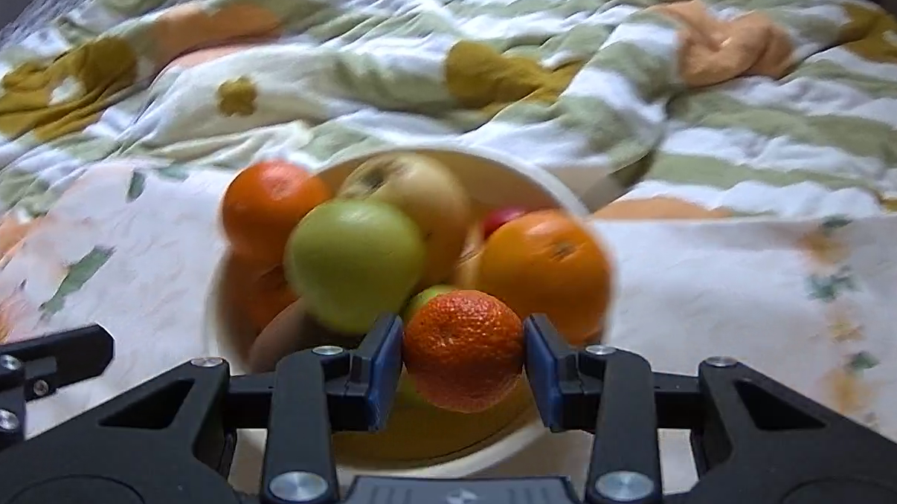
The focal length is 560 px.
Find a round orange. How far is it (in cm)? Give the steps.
Position in the image: (540, 262)
Endpoints: (489, 238), (609, 298)
Size in pixels = √((609 - 489)² + (298 - 238)²) = 134 px
Physical size ≈ 5.5 cm
Distance from the camera = focal length × physical size / size in pixels = 560 × 5.5 / 134 = 23.0 cm
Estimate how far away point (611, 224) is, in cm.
34.1
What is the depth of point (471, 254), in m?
0.29
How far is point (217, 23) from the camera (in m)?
0.84
